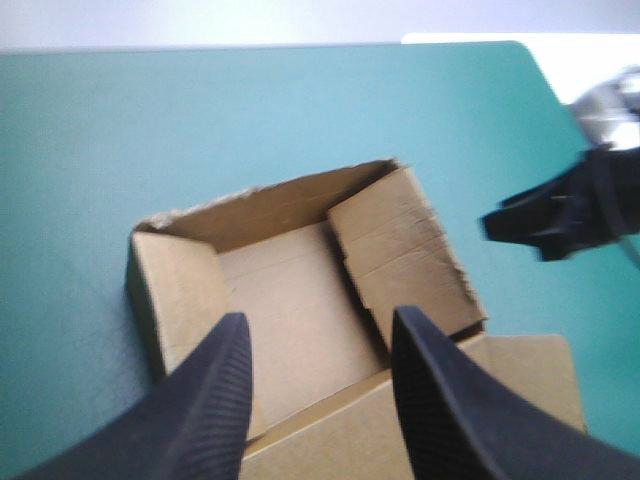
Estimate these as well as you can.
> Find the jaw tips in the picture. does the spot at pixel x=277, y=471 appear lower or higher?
Lower.
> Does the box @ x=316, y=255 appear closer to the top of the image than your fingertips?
Yes.
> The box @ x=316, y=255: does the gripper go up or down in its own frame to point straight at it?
Down.
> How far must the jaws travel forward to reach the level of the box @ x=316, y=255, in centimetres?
40.5 cm.
